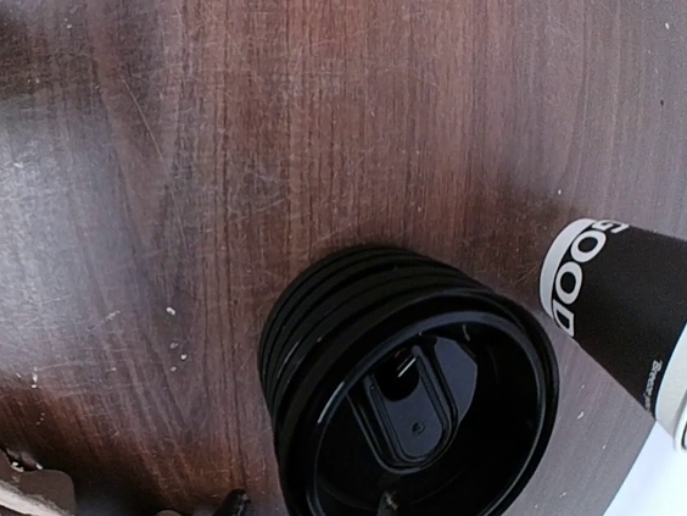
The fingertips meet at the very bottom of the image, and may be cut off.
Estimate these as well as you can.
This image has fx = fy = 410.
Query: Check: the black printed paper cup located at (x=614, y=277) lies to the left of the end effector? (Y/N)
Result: N
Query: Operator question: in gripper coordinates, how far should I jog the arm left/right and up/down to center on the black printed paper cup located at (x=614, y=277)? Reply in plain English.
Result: Go 0.130 m to the right and 0.034 m up.
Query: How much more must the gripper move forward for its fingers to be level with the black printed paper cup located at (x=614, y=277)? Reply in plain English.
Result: That'd be 0.073 m.
